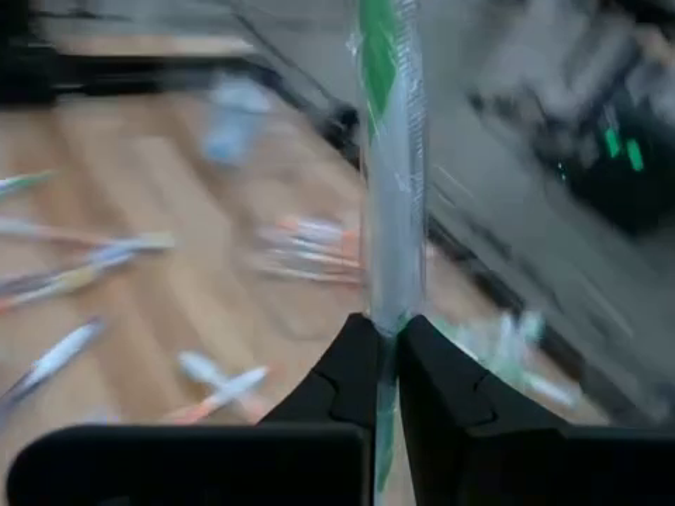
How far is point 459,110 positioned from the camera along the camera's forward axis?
323.7 centimetres

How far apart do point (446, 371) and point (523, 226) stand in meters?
2.502

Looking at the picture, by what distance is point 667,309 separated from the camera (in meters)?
2.203

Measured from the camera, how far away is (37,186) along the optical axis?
469 mm

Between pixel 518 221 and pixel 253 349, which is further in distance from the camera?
pixel 518 221

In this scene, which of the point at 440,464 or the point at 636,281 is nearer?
the point at 440,464

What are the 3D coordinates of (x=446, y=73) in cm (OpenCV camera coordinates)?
(88.6, -145.5, 369.2)

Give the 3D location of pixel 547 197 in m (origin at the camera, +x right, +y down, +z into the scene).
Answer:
(1.243, -0.328, 2.678)

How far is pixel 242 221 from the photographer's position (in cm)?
51.9

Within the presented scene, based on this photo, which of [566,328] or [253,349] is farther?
[566,328]

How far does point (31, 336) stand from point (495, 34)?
4971 mm

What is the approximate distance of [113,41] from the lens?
69.6cm

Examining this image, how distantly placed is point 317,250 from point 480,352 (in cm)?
19.8

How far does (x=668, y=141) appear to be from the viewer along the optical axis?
7.832 feet

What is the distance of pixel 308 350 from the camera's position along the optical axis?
42.1cm

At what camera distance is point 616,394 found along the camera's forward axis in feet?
1.560

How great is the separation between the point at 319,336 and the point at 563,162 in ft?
10.157

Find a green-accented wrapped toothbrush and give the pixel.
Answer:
(388, 167)
